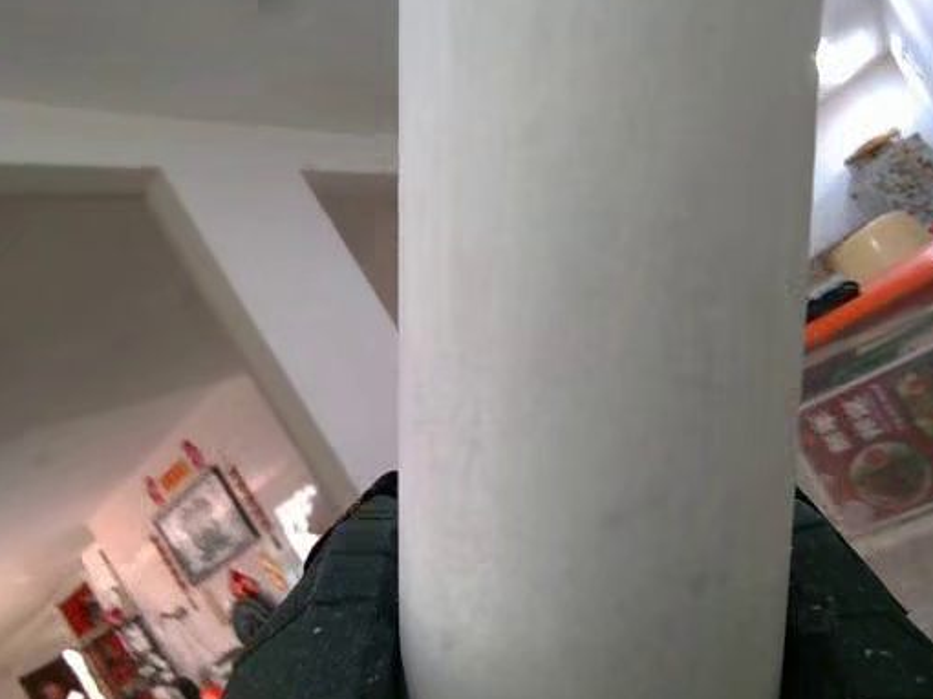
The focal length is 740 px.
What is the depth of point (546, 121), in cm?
5.4
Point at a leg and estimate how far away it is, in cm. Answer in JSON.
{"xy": [611, 419], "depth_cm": 5.5}
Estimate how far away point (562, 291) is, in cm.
5.4
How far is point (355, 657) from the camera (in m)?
0.061
